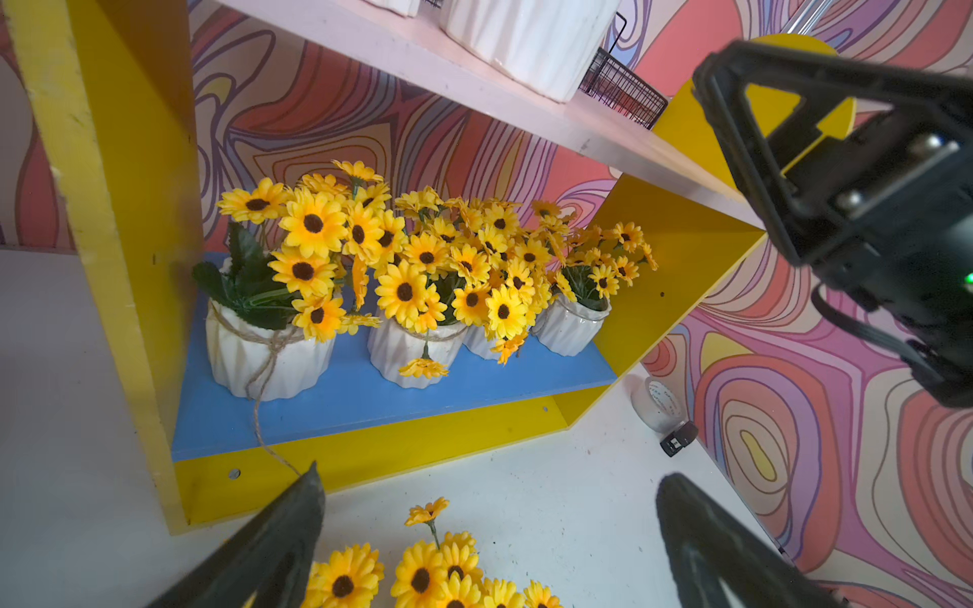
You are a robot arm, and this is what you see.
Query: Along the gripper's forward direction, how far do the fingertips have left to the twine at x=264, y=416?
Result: around 0.135 meters
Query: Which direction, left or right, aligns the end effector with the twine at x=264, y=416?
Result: left
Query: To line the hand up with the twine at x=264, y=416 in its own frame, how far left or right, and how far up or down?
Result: 0.174 meters left and 0.107 meters down
